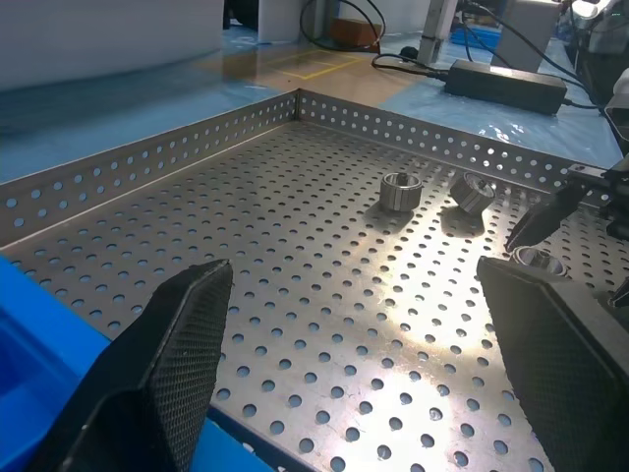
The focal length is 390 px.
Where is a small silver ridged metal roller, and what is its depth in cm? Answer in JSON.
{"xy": [400, 189], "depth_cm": 31.9}
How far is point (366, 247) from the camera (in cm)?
28.5
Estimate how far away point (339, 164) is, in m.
0.403
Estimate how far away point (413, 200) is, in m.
0.325
